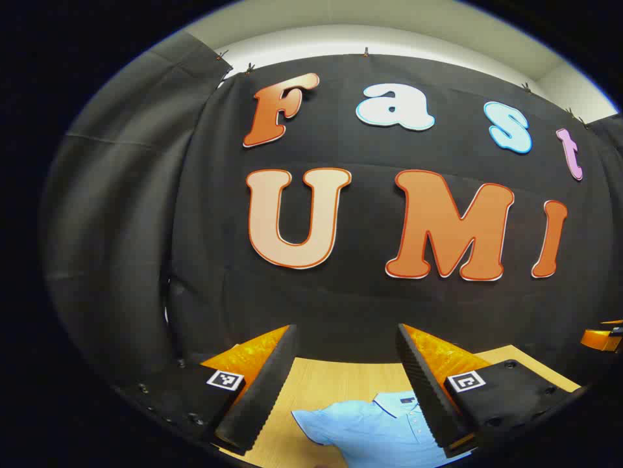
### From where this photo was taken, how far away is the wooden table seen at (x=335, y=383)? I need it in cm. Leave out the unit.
46.5

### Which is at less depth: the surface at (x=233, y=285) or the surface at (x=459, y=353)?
surface at (x=459, y=353)

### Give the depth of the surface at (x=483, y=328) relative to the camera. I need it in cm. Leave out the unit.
43.7

